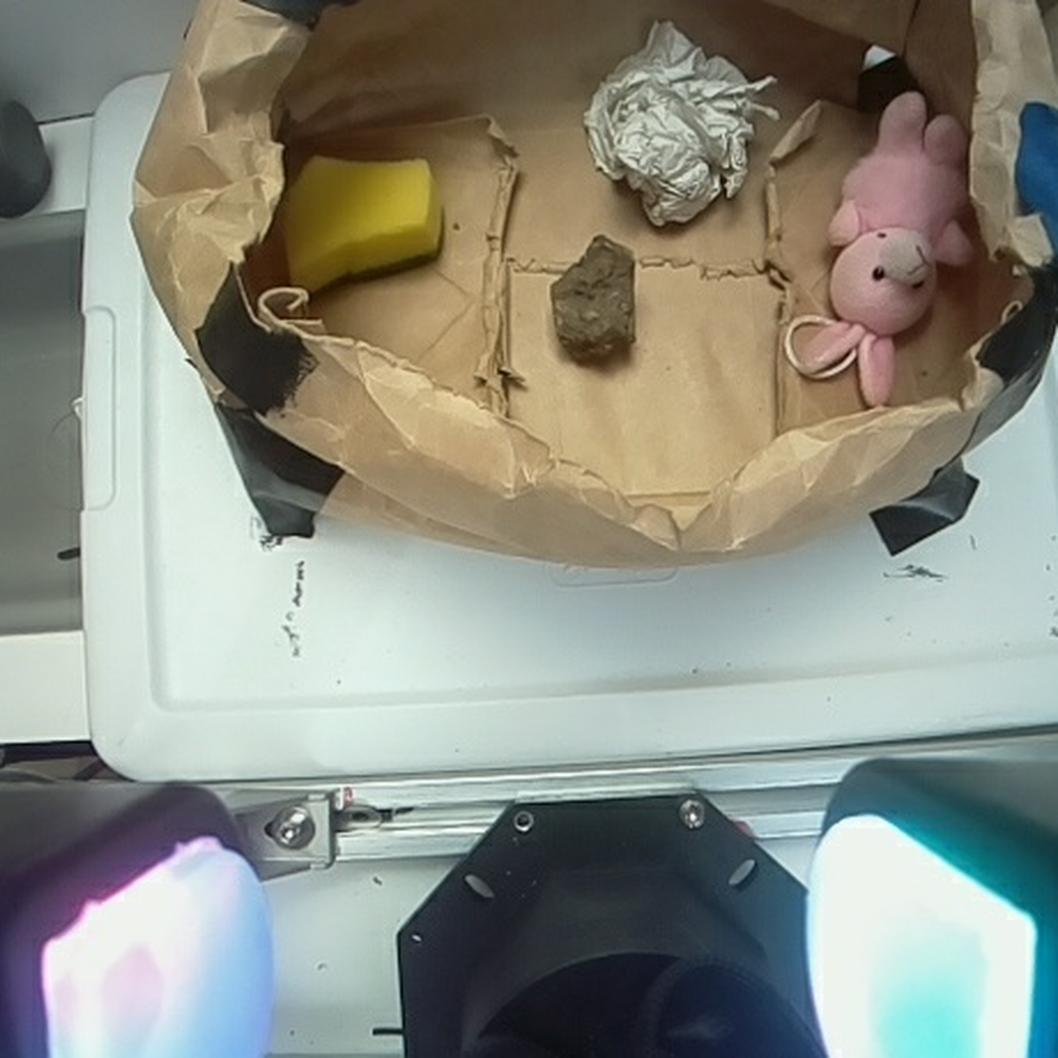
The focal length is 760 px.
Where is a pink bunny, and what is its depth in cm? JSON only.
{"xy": [898, 219], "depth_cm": 25.9}
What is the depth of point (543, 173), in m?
0.295
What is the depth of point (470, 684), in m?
0.284
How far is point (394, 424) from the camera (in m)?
0.170
